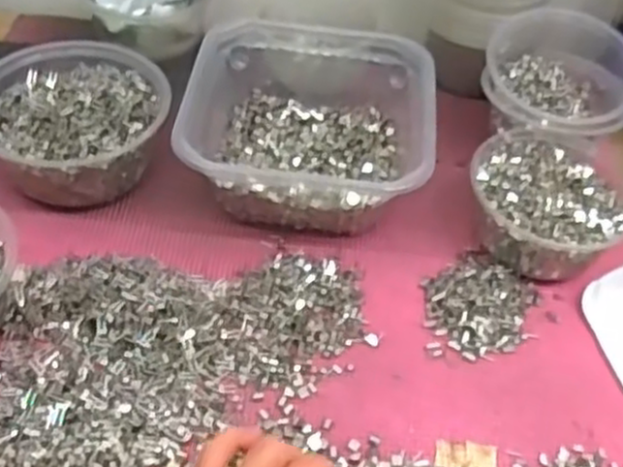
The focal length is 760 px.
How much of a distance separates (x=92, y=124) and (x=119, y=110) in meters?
0.022

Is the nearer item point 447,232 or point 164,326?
point 164,326

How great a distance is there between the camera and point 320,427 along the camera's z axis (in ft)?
1.473

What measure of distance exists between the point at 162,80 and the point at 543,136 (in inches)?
11.15

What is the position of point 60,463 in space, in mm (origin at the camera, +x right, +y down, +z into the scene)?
(-136, 124, 416)

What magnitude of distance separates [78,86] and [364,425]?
310 millimetres

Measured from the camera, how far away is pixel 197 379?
1.505ft

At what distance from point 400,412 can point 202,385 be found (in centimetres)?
12.0

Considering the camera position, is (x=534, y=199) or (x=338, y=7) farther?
(x=338, y=7)

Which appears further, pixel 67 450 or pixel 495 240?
pixel 495 240

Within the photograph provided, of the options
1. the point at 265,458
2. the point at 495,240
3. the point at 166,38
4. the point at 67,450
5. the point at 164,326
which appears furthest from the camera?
the point at 166,38

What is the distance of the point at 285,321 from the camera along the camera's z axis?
1.608 ft

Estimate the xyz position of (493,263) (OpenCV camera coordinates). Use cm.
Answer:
(12.6, 2.1, 52.9)

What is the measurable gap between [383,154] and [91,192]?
214 mm

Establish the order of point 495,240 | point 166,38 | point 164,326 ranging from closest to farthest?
point 164,326 → point 495,240 → point 166,38

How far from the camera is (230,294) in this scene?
0.503 metres

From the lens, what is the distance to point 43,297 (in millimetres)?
491

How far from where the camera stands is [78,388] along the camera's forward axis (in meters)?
0.446

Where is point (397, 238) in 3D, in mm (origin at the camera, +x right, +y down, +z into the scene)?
(62, 4, 552)

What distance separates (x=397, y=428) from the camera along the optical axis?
17.81 inches

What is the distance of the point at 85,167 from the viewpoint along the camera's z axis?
1.681 ft

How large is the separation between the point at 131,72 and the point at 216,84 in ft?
0.216

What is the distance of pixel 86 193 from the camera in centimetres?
52.9
